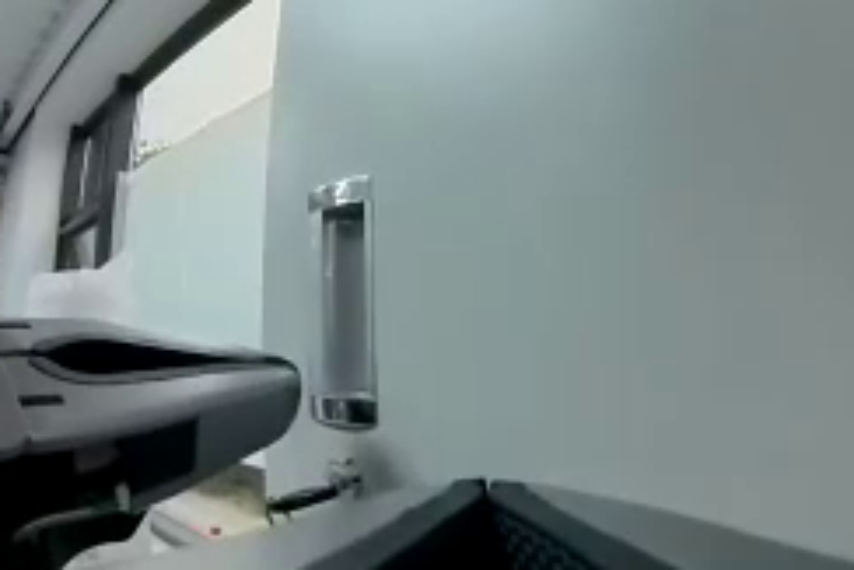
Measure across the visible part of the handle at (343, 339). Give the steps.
Physical size ≈ 11.1 cm
Edges: (340, 180), (345, 428)
Size in the image = √((345 - 340)² + (428 - 180)²) = 248 px
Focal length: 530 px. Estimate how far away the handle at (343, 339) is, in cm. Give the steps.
Distance from the camera = focal length × physical size / size in the image = 530 × 11.1 / 248 = 23.7 cm
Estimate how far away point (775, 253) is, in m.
0.137
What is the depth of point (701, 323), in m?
0.146
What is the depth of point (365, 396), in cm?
21.2
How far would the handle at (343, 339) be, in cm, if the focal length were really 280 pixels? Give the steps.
Distance from the camera = focal length × physical size / size in the image = 280 × 11.1 / 248 = 12.5 cm
